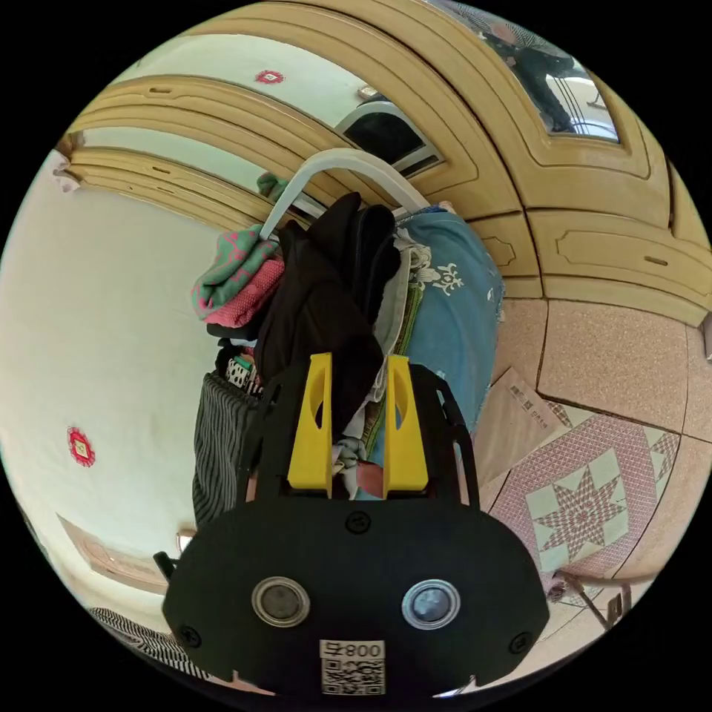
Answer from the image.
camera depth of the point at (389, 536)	4 cm
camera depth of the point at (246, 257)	37 cm
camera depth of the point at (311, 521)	4 cm
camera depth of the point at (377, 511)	5 cm
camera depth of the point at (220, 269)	35 cm
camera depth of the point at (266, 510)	5 cm
